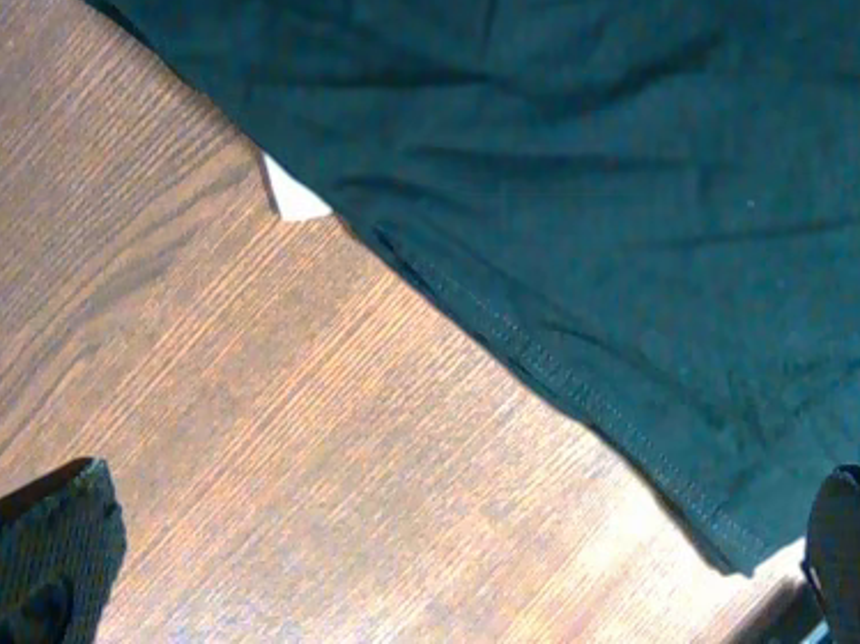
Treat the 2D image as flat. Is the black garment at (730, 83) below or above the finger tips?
above
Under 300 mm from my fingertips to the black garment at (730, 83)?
yes
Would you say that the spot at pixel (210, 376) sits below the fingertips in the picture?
no
